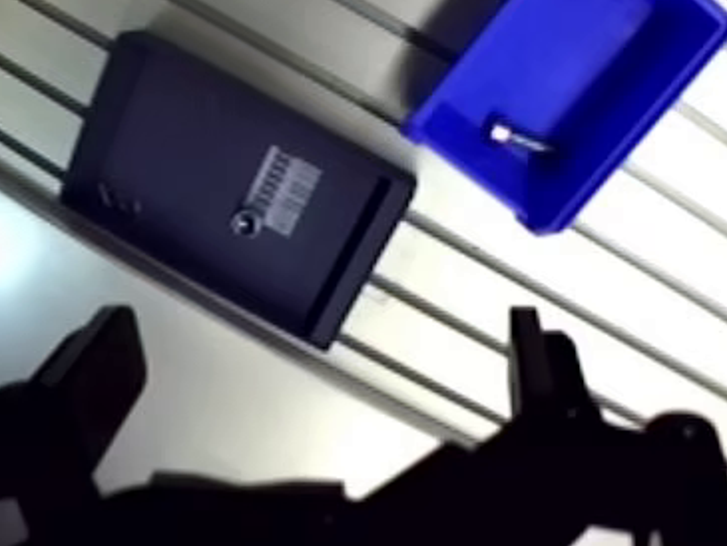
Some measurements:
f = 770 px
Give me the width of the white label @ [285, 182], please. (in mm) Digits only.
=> 36
